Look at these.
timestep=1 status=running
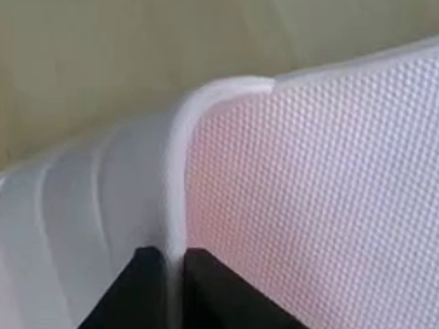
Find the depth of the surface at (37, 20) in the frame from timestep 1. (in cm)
I'd say 37.7 cm.

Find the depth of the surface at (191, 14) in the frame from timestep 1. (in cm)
It's roughly 34.6 cm from the lens.

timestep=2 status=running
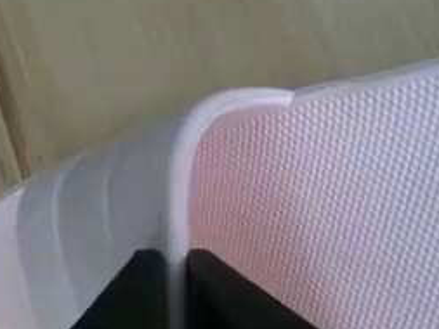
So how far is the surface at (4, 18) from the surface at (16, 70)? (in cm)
Roughly 4.0 cm in a straight line.

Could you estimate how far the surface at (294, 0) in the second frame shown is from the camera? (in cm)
I'd estimate 33.5 cm.

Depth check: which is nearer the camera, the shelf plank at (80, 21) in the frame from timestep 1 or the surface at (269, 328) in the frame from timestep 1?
That would be the surface at (269, 328) in the frame from timestep 1.

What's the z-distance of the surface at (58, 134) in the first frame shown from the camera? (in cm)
Maybe 38.0 cm.

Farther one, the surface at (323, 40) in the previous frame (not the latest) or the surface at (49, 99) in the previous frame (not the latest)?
It's the surface at (49, 99) in the previous frame (not the latest).

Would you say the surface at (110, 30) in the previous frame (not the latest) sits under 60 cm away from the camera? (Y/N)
Y.

